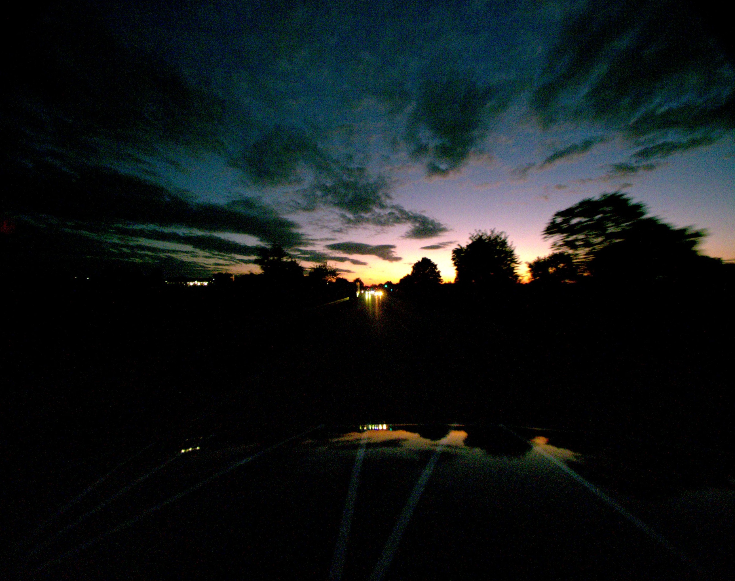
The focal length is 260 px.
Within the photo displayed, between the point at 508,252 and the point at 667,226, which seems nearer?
the point at 667,226

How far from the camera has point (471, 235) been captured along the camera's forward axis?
143 feet

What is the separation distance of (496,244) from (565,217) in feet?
54.9

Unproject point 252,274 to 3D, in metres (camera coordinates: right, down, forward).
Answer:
(-18.38, -2.98, 40.75)

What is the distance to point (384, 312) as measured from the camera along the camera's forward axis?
19.3 meters

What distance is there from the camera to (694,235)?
58.8 ft

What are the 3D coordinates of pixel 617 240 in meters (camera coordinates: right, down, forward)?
(19.86, -4.22, 20.62)

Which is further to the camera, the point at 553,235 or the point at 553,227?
the point at 553,235

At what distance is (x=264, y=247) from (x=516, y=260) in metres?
47.5

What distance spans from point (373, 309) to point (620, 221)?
22.3 m

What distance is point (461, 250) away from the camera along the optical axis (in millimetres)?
51744

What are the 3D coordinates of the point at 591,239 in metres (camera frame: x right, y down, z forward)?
(19.66, -4.80, 22.79)

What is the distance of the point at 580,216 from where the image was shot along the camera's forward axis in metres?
23.8

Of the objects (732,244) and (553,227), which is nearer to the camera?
(732,244)

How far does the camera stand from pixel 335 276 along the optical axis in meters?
78.1

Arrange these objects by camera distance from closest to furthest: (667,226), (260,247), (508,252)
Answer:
1. (667,226)
2. (508,252)
3. (260,247)

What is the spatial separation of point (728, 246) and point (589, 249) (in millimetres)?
10426

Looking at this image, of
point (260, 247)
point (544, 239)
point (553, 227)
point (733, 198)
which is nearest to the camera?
point (733, 198)

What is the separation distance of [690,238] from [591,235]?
17.9ft

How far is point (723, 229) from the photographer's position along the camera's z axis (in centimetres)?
1405

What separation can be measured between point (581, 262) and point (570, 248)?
393 cm

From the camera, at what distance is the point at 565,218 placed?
1090 inches

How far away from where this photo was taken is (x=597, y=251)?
79.1 ft
